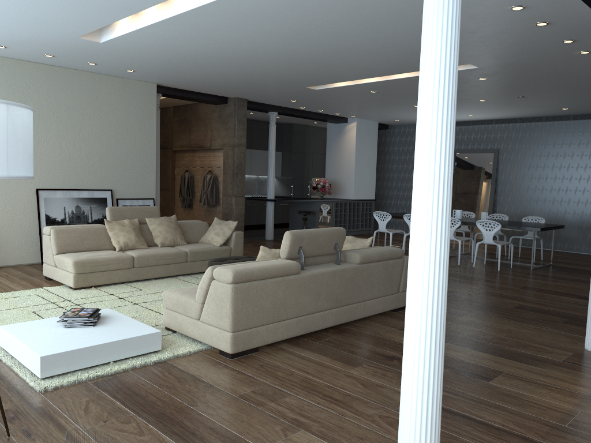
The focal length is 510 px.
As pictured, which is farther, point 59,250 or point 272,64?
point 272,64

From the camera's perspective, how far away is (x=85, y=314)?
162 inches

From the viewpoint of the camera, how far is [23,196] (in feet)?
24.8

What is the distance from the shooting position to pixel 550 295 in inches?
264

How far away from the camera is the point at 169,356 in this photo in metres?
3.92

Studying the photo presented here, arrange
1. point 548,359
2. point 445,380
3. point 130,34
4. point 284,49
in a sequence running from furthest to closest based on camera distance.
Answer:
1. point 284,49
2. point 130,34
3. point 548,359
4. point 445,380

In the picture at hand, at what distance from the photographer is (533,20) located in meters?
4.92

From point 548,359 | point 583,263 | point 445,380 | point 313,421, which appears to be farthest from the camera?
point 583,263

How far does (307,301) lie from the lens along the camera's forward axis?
14.7ft

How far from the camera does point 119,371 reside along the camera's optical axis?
363 centimetres

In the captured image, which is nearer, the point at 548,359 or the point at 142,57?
the point at 548,359

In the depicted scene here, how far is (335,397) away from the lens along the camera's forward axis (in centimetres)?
332

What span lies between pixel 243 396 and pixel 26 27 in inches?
193

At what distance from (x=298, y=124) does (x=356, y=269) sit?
404 inches

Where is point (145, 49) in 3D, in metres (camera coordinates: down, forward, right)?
(-2.20, 6.54, -1.91)

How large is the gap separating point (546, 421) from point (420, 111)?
212 centimetres

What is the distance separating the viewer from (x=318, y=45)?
610 centimetres

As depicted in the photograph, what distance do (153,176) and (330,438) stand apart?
7085mm

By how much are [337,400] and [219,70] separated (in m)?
5.73

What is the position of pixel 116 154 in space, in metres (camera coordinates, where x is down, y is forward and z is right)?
(-1.11, 8.52, -2.98)

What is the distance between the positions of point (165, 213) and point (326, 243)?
813cm

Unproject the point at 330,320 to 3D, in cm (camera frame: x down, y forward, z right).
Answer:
(91, 473, 32)

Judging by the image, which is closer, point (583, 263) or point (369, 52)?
point (369, 52)
